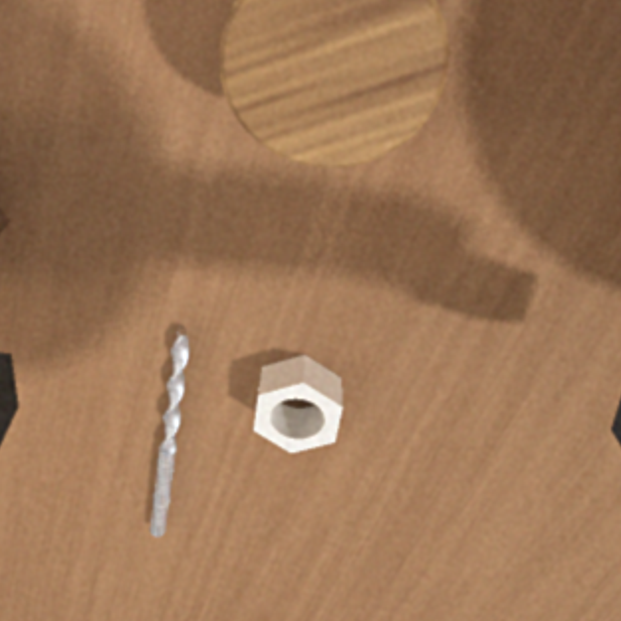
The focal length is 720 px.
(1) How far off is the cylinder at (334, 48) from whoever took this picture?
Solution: Around 89 millimetres.
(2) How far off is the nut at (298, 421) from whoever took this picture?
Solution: Around 150 millimetres.
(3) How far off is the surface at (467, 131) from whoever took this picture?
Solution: Around 117 millimetres.
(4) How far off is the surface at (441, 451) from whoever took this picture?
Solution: Around 159 millimetres.
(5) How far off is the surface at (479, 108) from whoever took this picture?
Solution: Around 114 millimetres.
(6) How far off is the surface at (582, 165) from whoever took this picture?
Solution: Around 120 millimetres.
